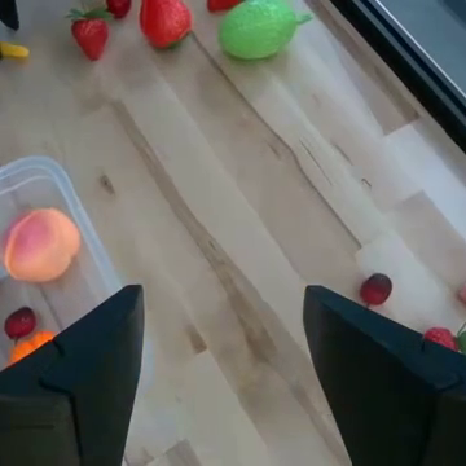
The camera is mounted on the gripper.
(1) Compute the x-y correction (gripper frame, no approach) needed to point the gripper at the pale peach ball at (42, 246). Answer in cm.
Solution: 11.4 centimetres to the left and 5.4 centimetres down
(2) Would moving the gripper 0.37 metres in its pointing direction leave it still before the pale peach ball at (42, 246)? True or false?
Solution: false
